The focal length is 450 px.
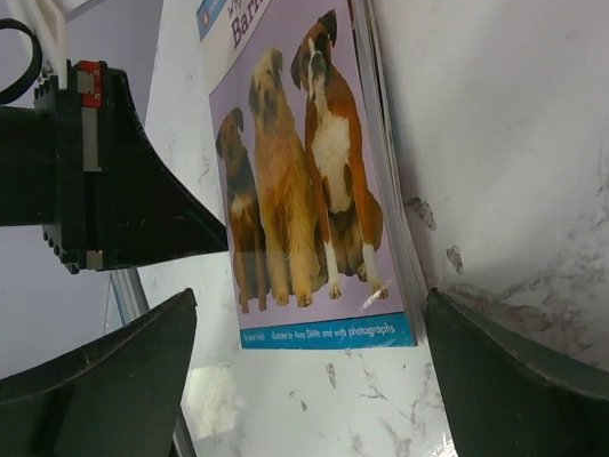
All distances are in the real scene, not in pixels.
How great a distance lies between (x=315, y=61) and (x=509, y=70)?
8.7cm

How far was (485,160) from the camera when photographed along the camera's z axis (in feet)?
0.442

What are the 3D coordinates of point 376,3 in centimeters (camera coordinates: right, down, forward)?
(2.8, -8.6, 17.2)

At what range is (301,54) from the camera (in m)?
0.200

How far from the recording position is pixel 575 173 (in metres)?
0.113

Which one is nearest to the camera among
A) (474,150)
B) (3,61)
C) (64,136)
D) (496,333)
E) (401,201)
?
(496,333)

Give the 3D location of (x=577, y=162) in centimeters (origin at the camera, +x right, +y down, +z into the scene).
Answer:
(7.0, -1.7, 11.2)

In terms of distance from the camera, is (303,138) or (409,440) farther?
(303,138)

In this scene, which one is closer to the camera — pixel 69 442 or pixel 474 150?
pixel 69 442

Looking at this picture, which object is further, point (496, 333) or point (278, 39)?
point (278, 39)

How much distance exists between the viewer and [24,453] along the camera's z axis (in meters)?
0.061

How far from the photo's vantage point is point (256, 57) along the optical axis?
0.240m

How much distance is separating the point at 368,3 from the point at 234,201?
13.6cm

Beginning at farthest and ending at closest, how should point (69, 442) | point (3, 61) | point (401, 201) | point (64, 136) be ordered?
point (3, 61), point (64, 136), point (401, 201), point (69, 442)

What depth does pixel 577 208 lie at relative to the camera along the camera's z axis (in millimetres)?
112

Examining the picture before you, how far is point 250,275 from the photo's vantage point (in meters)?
0.251

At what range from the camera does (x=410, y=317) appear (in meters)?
0.152

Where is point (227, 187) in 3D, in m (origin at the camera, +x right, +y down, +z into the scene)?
(-0.047, -0.025, 0.277)

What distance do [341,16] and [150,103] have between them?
0.311 metres

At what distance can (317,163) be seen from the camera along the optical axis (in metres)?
0.191

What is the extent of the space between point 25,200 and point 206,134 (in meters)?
0.141

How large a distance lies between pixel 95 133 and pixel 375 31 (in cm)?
13.2

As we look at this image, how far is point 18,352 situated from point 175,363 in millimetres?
660
